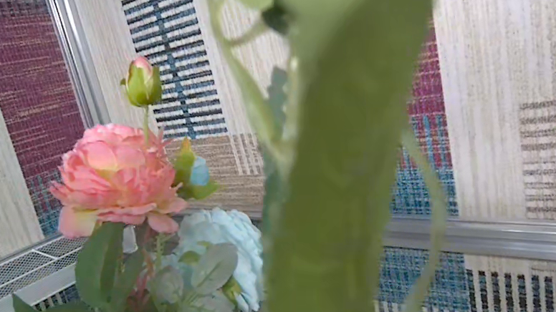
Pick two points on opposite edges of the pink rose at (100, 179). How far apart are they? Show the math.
Actual span ≈ 6.8 cm
Edges: (55, 182), (174, 176)
Span in the image = √((174 - 55)² + (182 - 176)²) = 119 px
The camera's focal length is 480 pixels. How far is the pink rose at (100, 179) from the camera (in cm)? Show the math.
Distance = focal length · actual span / span in the image = 480 · 6.8 / 119 = 27.4 cm
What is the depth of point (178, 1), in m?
0.695
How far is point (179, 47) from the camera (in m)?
0.731
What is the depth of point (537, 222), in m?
0.506
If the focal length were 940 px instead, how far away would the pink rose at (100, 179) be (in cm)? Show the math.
Distance = focal length · actual span / span in the image = 940 · 6.8 / 119 = 53.7 cm
